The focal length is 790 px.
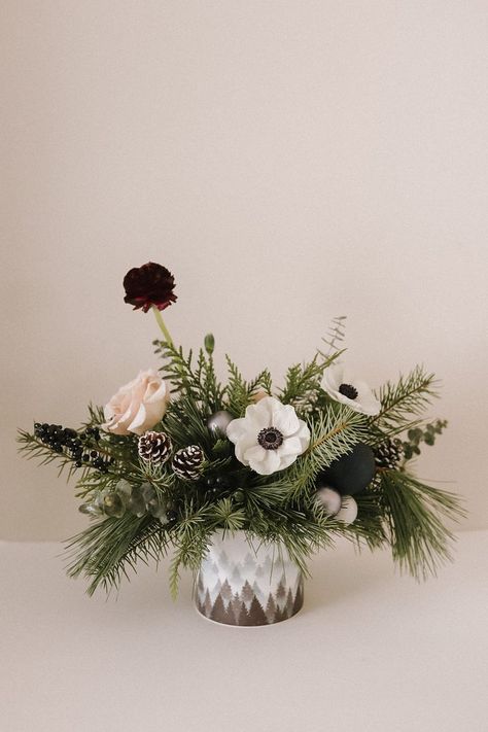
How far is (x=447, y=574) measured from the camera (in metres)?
1.07

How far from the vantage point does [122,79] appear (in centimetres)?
118

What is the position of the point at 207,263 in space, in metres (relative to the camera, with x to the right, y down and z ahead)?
(-0.06, -0.16, 1.21)

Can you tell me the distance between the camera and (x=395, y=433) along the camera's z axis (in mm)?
971

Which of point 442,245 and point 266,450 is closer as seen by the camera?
point 266,450

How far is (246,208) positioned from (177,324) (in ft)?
0.68

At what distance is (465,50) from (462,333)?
43cm

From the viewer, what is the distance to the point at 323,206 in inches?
47.9

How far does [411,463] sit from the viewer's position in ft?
4.08

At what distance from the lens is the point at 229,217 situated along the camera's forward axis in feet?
3.97

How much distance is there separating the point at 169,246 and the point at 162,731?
706 mm

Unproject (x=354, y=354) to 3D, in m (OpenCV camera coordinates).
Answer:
(0.17, -0.02, 1.24)

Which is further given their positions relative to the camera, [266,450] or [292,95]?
[292,95]

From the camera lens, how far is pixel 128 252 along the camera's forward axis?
120cm

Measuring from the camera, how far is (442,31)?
3.96 feet

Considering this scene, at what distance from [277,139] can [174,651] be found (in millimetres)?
752

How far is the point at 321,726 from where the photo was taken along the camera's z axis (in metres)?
0.72

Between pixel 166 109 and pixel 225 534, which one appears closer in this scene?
pixel 225 534

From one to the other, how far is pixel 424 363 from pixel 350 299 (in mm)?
154

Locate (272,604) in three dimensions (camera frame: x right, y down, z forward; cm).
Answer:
(3, 27, 91)

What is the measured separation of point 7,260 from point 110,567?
542 millimetres
